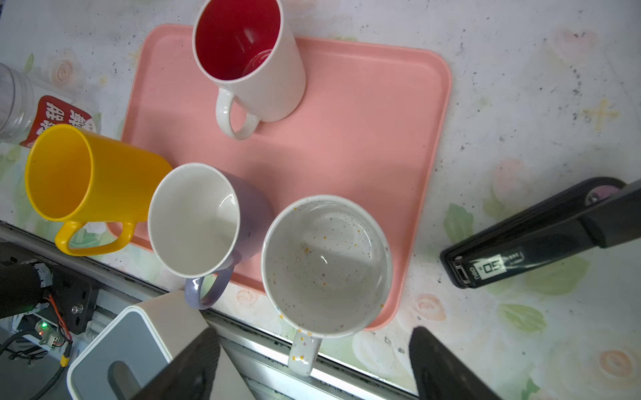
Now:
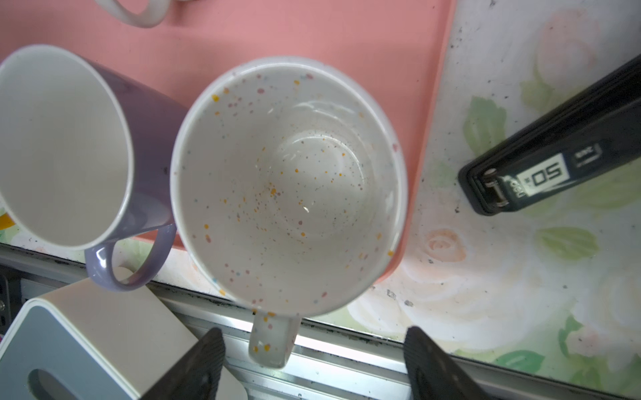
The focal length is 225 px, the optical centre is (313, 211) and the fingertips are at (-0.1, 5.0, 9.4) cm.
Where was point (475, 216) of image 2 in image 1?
[453, 287]
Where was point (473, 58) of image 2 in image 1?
[450, 179]
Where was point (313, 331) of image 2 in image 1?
[322, 365]
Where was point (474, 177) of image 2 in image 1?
[450, 259]
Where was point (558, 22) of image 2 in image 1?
[505, 165]
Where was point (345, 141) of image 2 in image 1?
[360, 223]
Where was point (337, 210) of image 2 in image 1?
[351, 269]
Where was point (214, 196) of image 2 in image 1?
[278, 255]
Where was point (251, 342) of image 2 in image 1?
[291, 353]
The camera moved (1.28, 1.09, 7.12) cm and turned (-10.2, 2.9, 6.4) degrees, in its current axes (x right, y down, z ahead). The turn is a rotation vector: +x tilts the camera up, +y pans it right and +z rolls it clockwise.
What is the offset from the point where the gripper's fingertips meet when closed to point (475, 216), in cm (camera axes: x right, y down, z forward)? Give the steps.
Match in image 1: (453, 287)
Lens distortion: small
Without the rotation = (453, 287) rotated by (10.2, -2.9, -6.4) degrees = (438, 229)
Disparity in x = 438 − 475 = -37 px
Pixels from centre = 438 − 313 = 125 px
Depth = (focal length × move right − pixels from centre × move ahead) / disparity = (225 × 1.28 − 125 × 7.12) / (-37) = (288 − 890) / (-37) = -602 / (-37) = 16.3 cm
Right of the camera = (x − centre x) × depth / focal length = (475 − 313) × 16.3 / 225 = 11.7 cm
Down from the camera = (y − centre y) × depth / focal length = (216 − 211) × 16.3 / 225 = 0.4 cm
From the fingertips = (right, down, depth) − fingertips = (11.7, 0.4, 16.3) − (-0.1, 5.0, 9.4) = (11.8, -4.6, 6.9) cm
Is that point where the fingertips would close? no
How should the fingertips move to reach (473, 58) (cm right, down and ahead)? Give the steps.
Match in image 1: (450, 179)
Lens distortion: small, but non-square pixels can throw off triangulation
Depth by eye ≈ 14.8 cm
Right of the camera ≈ 10.5 cm
Down from the camera ≈ -9.5 cm
From the fingertips = (right, down, depth) − fingertips = (10.5, -9.5, 14.8) − (-0.1, 5.0, 9.4) = (10.6, -14.5, 5.4) cm
Is that point where the fingertips would close? no
